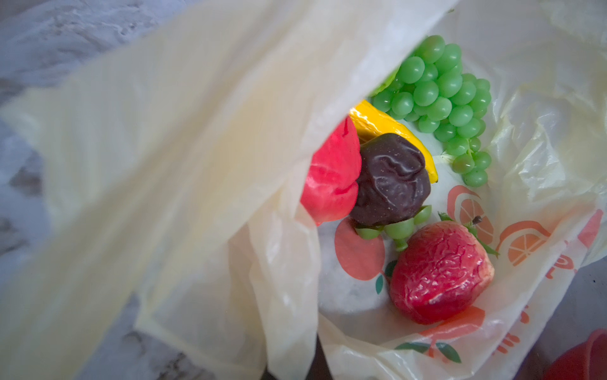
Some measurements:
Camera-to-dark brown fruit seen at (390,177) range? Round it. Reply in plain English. Approximately 12 centimeters.
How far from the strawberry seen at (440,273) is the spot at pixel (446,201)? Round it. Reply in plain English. Estimated: 10 centimeters.
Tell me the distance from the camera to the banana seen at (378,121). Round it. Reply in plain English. About 15 centimeters from the camera.
